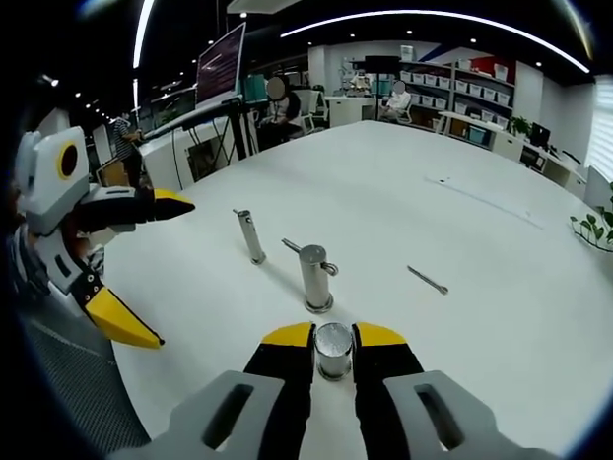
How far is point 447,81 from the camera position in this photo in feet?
9.174

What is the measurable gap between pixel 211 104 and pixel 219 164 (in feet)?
6.035

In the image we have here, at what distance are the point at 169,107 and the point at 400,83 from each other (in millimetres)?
5105

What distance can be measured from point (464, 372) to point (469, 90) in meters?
5.040

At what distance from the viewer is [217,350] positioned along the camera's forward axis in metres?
0.150

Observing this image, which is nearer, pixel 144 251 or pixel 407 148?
pixel 144 251

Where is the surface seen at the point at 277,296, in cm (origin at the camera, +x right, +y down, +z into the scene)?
(-2.9, 6.5, 19.3)

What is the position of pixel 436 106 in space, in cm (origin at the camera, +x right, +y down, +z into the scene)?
(277.6, -274.4, 333.1)

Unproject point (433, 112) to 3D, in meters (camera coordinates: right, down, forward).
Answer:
(2.757, -2.649, 3.473)

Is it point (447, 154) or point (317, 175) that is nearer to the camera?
point (317, 175)

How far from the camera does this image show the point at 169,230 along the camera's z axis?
304mm

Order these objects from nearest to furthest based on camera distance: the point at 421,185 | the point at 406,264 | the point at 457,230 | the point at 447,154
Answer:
the point at 406,264, the point at 457,230, the point at 421,185, the point at 447,154

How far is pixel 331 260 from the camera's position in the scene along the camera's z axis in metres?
0.224

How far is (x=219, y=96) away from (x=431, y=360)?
2.421ft

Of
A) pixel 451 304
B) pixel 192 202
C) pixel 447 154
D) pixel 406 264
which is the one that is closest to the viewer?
pixel 451 304

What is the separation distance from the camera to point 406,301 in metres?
0.171

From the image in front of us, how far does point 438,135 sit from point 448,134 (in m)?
3.827

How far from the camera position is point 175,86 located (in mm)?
3484

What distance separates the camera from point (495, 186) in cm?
34.0

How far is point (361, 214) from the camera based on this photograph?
28.7cm

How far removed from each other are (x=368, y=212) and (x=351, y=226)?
0.137ft

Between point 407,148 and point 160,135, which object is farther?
point 407,148

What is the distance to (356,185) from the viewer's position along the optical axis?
0.357 metres
